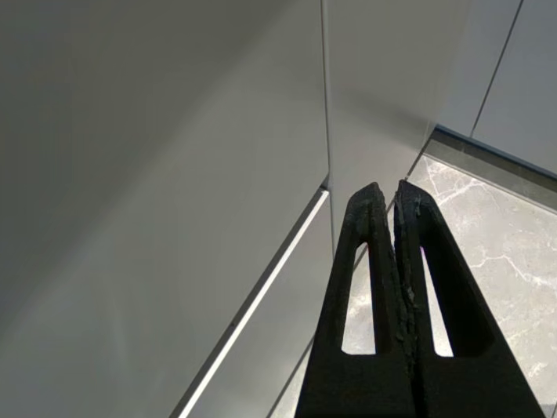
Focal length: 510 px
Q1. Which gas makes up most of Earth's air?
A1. Nitrogen

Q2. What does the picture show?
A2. A black two-fingered gripper points toward smooth grey panels, with a pale, veined stone-like surface beside them.

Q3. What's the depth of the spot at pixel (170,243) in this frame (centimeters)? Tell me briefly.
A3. It's 25.9 centimeters away.

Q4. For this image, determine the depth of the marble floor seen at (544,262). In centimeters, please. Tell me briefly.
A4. It's 85.9 centimeters away.

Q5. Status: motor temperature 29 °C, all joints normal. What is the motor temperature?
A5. 29 °C

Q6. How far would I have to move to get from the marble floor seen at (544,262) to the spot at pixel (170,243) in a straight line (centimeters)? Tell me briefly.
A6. My estimate is 80.1 centimeters.

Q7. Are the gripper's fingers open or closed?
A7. The fingers are closed, with their tips together.

